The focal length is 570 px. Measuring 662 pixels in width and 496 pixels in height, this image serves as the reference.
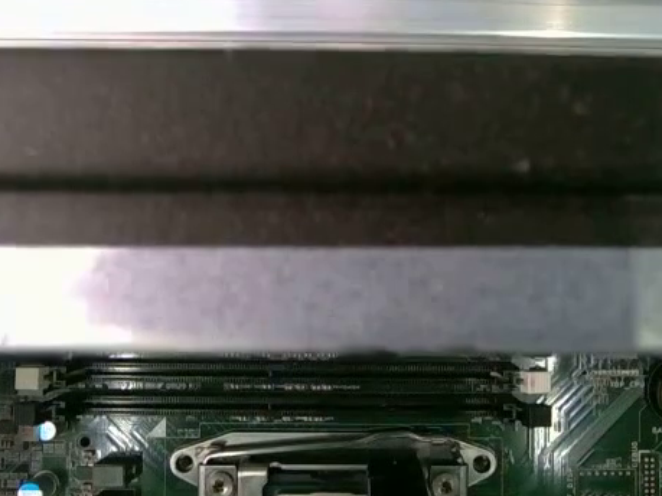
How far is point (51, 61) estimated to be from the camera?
0.034 metres

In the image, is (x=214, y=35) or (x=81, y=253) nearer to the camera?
(x=81, y=253)

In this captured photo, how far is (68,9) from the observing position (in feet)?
0.702

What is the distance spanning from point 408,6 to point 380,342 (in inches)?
7.87

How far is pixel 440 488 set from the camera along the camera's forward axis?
173mm

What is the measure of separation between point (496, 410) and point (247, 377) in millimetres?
79

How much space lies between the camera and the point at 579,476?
0.178 m

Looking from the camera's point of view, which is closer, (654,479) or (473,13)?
(654,479)

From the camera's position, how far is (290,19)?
21.0 centimetres

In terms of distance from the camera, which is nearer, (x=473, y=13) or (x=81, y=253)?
(x=81, y=253)

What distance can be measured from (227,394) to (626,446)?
130 mm

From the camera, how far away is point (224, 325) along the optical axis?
0.035m

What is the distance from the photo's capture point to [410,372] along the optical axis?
18.0 cm

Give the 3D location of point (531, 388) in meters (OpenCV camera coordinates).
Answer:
(0.059, 0.042, 0.164)

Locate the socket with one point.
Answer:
[333, 479]

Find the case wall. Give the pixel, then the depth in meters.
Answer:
(362, 117), 0.034 meters

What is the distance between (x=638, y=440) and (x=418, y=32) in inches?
6.30

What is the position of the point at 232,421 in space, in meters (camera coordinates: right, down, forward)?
(-0.031, 0.055, 0.182)

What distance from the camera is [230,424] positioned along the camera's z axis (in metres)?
0.182
